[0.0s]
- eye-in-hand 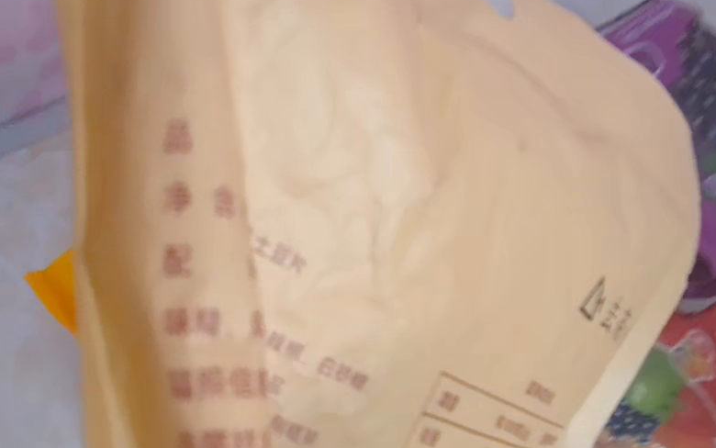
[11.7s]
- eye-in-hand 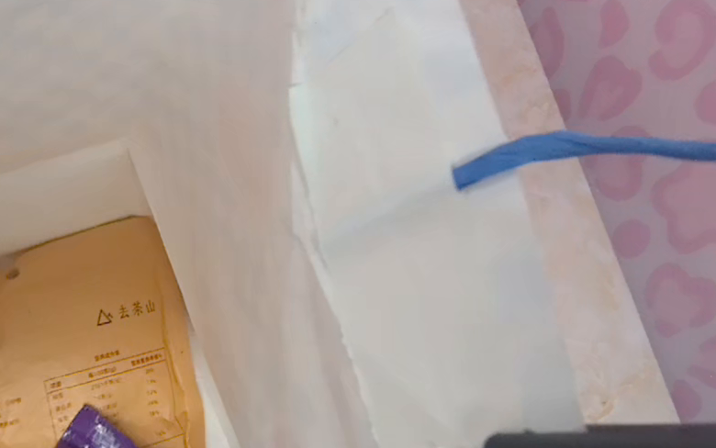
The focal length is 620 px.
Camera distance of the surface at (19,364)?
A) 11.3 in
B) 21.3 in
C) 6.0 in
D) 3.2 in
A)
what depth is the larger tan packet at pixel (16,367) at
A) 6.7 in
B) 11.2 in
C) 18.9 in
B)
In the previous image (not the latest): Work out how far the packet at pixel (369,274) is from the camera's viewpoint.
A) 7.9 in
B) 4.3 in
B)
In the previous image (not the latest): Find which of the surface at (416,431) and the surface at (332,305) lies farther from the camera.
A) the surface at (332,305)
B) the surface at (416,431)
B)
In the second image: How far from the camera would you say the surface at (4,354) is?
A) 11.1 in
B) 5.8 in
A)
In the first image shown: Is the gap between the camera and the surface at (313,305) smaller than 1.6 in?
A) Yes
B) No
B)
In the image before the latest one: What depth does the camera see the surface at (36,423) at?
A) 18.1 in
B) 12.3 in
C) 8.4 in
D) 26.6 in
B)
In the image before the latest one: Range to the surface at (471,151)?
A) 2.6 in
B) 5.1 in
B)
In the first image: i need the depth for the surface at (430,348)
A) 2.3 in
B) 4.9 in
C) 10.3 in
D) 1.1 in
B)
